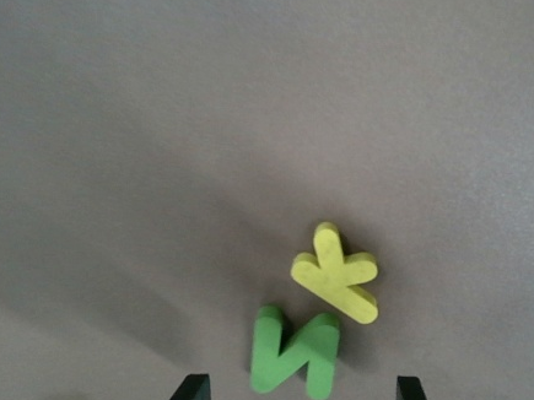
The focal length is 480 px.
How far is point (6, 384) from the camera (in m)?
0.19
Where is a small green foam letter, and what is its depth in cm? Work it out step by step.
Pixel: (276, 358)
Opposite edges: (253, 347), (336, 358)
Apparent span = √((336 - 253)² + (358 - 347)²) = 84 px
Real span ≈ 2.9 cm
Distance = focal length × real span / apparent span = 480 × 2.9 / 84 = 16.6 cm
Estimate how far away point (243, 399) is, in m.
0.18
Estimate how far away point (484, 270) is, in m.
0.17
